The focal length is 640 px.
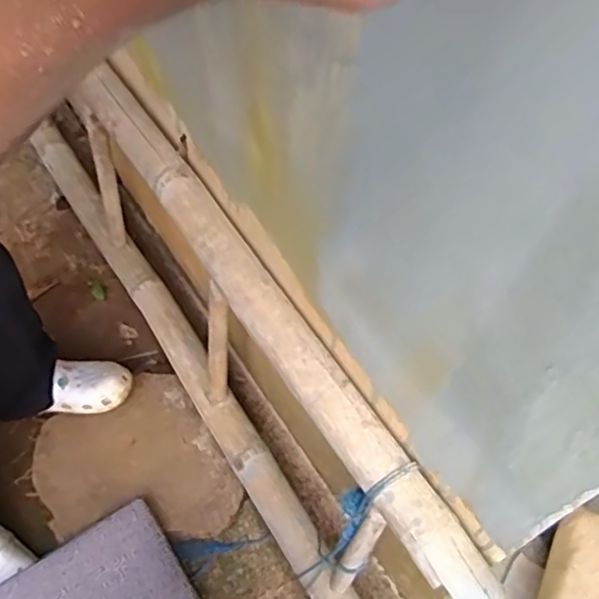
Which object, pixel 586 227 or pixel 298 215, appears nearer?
pixel 586 227

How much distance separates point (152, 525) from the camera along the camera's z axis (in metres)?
1.006

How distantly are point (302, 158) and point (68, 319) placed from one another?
85.7cm

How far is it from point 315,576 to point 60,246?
0.915 metres

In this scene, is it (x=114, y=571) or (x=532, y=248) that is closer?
(x=532, y=248)

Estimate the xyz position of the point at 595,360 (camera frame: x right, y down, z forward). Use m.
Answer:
(0.191, 0.039, 0.400)

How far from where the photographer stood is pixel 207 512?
1.070 metres

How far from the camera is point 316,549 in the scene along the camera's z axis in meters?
0.980

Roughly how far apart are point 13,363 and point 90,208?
1.638 feet

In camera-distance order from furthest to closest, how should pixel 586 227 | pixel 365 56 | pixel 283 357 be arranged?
pixel 283 357, pixel 365 56, pixel 586 227

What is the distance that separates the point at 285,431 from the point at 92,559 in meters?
0.411

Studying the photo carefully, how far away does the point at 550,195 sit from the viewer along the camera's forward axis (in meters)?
0.375

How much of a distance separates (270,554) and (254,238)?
57.6 centimetres

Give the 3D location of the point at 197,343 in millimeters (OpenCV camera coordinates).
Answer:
(-189, 84, 1196)

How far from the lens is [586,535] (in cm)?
92.0

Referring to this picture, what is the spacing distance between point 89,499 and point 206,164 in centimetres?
59.0

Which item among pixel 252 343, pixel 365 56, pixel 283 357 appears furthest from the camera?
pixel 252 343

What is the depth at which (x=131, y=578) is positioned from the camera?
973mm

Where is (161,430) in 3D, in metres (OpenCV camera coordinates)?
(-0.252, 0.241, 1.158)

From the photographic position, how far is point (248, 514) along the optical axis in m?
1.120

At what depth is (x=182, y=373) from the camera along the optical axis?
117.6 centimetres

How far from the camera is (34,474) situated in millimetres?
1076

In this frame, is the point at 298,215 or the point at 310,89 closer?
the point at 310,89
